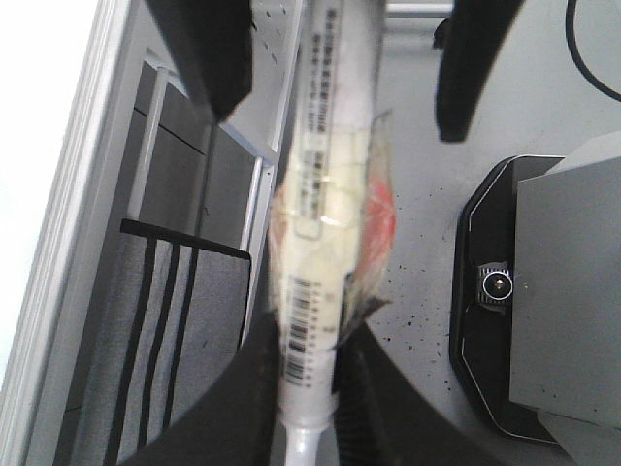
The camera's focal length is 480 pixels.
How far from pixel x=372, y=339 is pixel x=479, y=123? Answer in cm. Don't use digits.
One hundred six centimetres
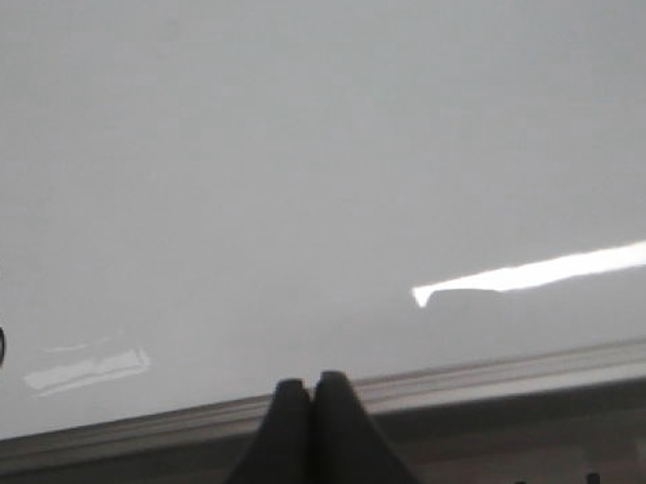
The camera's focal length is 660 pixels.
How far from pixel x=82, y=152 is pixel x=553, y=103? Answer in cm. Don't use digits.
Twenty-four centimetres
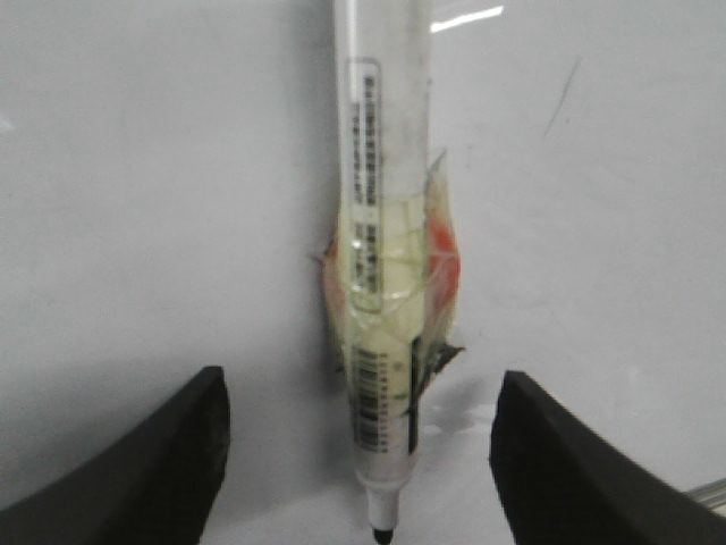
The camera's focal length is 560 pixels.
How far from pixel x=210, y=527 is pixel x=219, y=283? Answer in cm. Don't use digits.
Six centimetres
